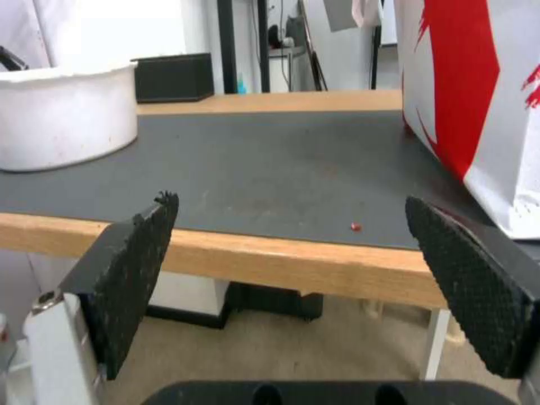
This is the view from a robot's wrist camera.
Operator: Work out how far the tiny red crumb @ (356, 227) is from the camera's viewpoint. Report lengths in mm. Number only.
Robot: 232
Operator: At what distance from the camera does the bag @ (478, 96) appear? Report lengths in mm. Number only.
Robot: 200
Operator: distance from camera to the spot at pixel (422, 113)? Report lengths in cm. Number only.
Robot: 27
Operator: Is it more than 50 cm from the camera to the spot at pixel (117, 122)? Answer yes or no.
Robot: No.
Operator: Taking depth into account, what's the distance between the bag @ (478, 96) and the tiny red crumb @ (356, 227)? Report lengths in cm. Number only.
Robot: 11
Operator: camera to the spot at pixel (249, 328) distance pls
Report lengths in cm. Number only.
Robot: 119
